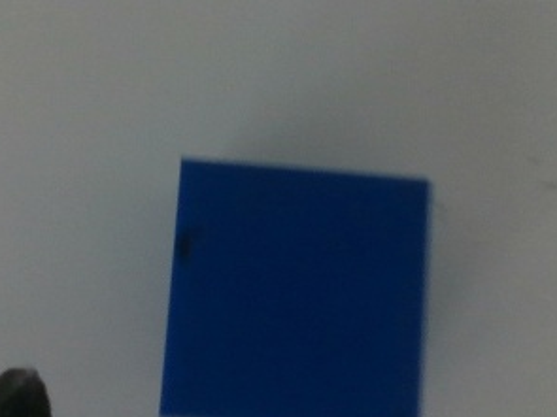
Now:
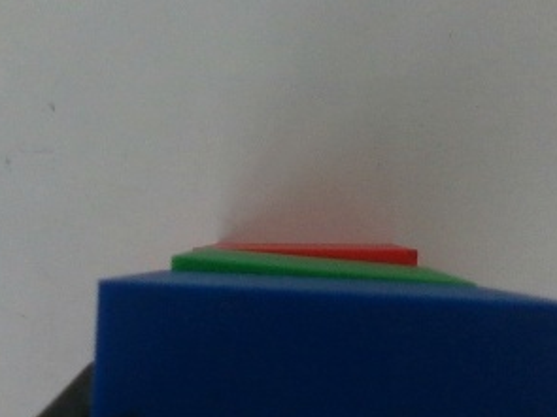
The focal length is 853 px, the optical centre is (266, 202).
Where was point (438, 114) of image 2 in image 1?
out of view
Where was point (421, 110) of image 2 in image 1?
out of view
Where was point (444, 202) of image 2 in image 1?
out of view
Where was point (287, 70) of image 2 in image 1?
out of view
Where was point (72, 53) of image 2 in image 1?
out of view
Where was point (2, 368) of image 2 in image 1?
out of view
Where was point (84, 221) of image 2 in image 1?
out of view
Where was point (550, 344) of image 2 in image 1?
on the gripper
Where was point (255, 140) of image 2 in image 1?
out of view
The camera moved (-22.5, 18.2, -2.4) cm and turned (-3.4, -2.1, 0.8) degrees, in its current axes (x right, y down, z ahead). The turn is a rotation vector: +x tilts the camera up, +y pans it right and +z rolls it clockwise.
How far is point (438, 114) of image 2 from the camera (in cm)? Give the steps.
In image 1: out of view, so can't triangulate
Estimated depth ~ 24.5 cm
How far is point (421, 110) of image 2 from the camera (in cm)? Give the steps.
In image 1: out of view, so can't triangulate
Estimated depth ~ 24.5 cm
